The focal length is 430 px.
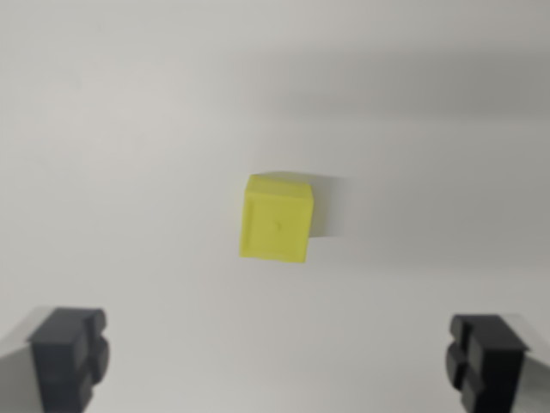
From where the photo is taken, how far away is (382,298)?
0.41 m

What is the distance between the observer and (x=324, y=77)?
35.5 centimetres

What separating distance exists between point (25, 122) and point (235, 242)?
20.4 centimetres

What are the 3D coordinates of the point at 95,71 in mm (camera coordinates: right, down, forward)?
(-151, -111, 357)

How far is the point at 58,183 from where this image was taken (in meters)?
0.39

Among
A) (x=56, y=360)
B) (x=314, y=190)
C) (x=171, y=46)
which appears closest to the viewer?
(x=56, y=360)

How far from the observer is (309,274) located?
0.41 meters

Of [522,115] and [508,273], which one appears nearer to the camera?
[522,115]

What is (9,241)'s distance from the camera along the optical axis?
0.40 metres

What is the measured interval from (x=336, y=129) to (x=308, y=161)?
35 millimetres

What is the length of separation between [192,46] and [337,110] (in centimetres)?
12.7

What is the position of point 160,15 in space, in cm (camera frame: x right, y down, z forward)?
(-9.5, -15.1, 34.3)

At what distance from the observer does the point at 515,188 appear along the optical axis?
38.0 cm

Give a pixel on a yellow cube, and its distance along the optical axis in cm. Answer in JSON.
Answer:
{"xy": [276, 218], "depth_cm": 33.3}

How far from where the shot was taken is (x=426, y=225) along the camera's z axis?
0.39 meters

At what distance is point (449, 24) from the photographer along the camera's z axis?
0.34 m

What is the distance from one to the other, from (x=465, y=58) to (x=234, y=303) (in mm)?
292

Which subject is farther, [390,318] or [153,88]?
[390,318]
